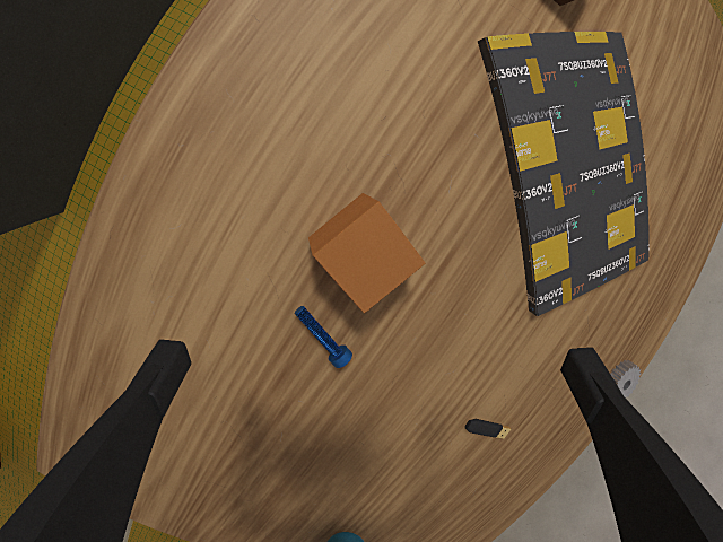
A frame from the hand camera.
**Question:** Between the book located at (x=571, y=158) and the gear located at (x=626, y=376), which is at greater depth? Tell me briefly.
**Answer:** That would be the gear.

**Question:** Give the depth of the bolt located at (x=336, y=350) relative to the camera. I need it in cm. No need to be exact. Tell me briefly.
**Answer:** Looks like 24 centimeters.

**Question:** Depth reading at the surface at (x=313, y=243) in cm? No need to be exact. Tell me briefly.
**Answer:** Around 21 centimeters.

